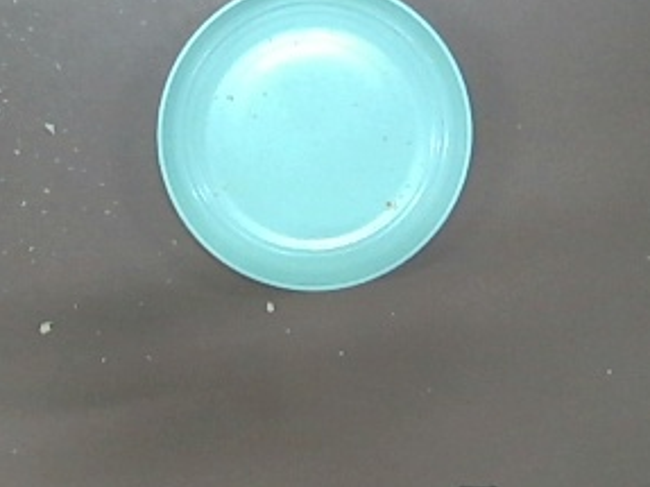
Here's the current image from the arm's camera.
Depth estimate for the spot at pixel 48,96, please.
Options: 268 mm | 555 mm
555 mm
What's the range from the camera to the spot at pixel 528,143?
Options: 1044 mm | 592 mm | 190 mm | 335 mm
592 mm
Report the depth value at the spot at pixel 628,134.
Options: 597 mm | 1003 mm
597 mm
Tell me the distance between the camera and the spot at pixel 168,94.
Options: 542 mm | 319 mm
542 mm
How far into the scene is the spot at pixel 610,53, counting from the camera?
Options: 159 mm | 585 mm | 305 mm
585 mm
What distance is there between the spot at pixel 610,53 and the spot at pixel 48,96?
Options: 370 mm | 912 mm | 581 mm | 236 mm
370 mm
